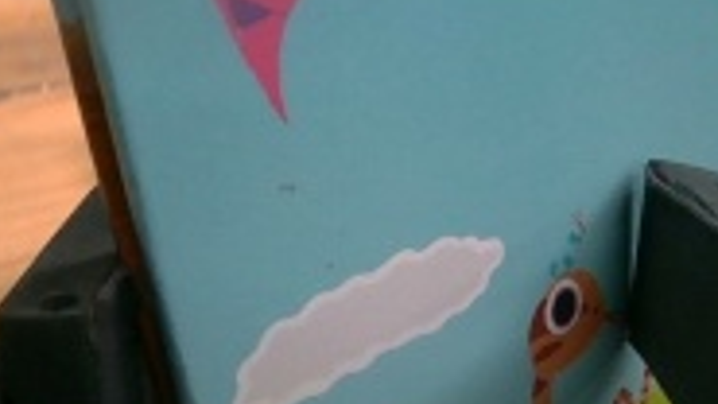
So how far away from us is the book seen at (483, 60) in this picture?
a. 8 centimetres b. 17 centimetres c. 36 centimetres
a
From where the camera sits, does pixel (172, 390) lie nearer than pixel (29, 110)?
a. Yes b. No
a
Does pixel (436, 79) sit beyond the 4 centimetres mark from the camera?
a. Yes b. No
a
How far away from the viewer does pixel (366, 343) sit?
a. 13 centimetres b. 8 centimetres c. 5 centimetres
b
